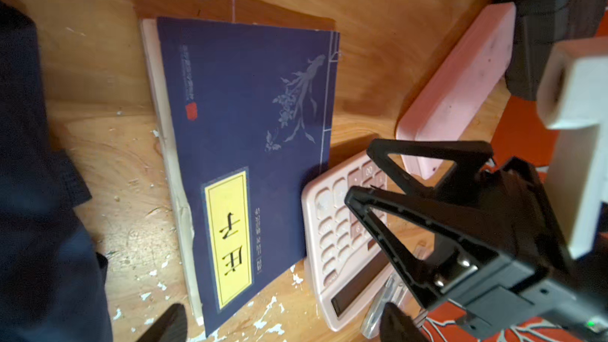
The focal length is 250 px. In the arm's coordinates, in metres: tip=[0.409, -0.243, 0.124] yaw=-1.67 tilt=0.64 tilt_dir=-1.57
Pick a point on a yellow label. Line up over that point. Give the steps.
Yellow label: at (229, 241)
Where the gripper would land: (202, 221)
Offset right in the image: about 0.017 m
Offset up in the image: about -0.023 m
Image right, in the arm's axes = (cos(yaw), sin(yaw)) = (cos(-1.67), sin(-1.67)) = (-0.099, -0.995)
Image up, in the arm's axes = (-sin(yaw), cos(yaw)) = (0.995, -0.099)
Move = offset right * image right + offset up * image up = 0.017 * (-0.099, -0.995) + (-0.023) * (0.995, -0.099) = (-0.025, -0.015) m
Target = tip + move = (0.409, -0.243) + (-0.025, -0.015) = (0.384, -0.258) m
Length of the move = sqrt((-0.025)^2 + (-0.015)^2) = 0.029 m
Lined up to begin with (within 0.02 m)? 0.029 >= 0.02, so no
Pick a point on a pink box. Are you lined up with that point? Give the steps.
Pink box: at (462, 84)
Where the gripper would land: (202, 221)
Offset right in the image: about 0.292 m
Offset up in the image: about 0.059 m
Image right, in the arm's axes = (cos(yaw), sin(yaw)) = (cos(-1.67), sin(-1.67)) = (-0.099, -0.995)
Image up, in the arm's axes = (-sin(yaw), cos(yaw)) = (0.995, -0.099)
Move = offset right * image right + offset up * image up = 0.292 * (-0.099, -0.995) + 0.059 * (0.995, -0.099) = (0.030, -0.296) m
Target = tip + move = (0.409, -0.243) + (0.030, -0.296) = (0.439, -0.539) m
Length of the move = sqrt(0.030^2 + (-0.296)^2) = 0.298 m
Lined up (within 0.02 m)? 0.298 >= 0.02, so no
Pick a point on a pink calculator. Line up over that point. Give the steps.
Pink calculator: at (329, 236)
Where the gripper would land: (202, 221)
Offset right in the image: about 0.111 m
Offset up in the image: about -0.057 m
Image right, in the arm's axes = (cos(yaw), sin(yaw)) = (cos(-1.67), sin(-1.67)) = (-0.099, -0.995)
Image up, in the arm's axes = (-sin(yaw), cos(yaw)) = (0.995, -0.099)
Move = offset right * image right + offset up * image up = 0.111 * (-0.099, -0.995) + (-0.057) * (0.995, -0.099) = (-0.068, -0.105) m
Target = tip + move = (0.409, -0.243) + (-0.068, -0.105) = (0.341, -0.348) m
Length of the move = sqrt((-0.068)^2 + (-0.105)^2) = 0.125 m
Lined up to begin with (within 0.02 m)? 0.125 >= 0.02, so no
